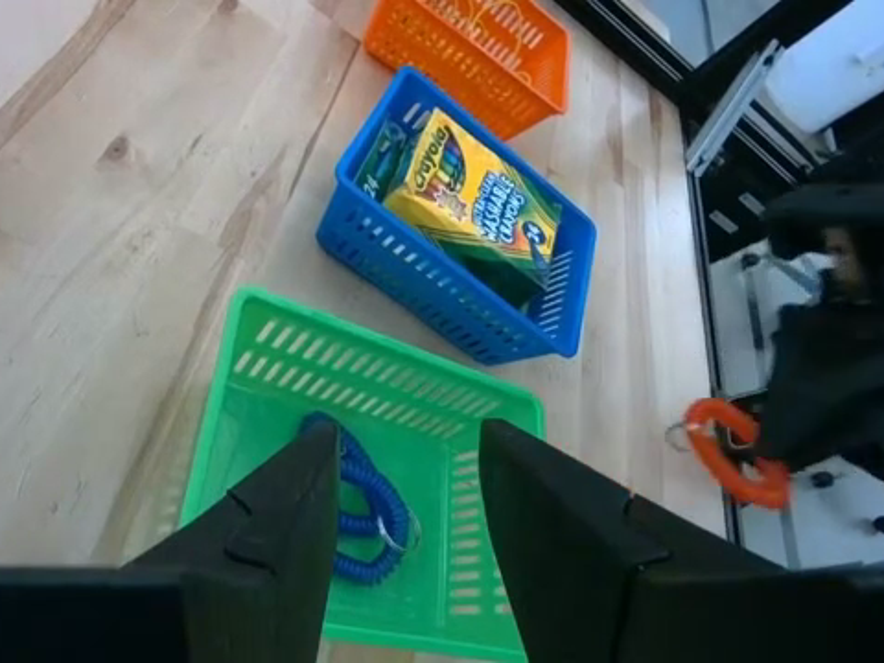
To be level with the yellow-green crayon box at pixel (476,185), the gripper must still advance 229 mm.
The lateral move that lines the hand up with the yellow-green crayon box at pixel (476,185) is 50 mm right.
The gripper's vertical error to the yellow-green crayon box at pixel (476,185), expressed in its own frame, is 23 mm up.
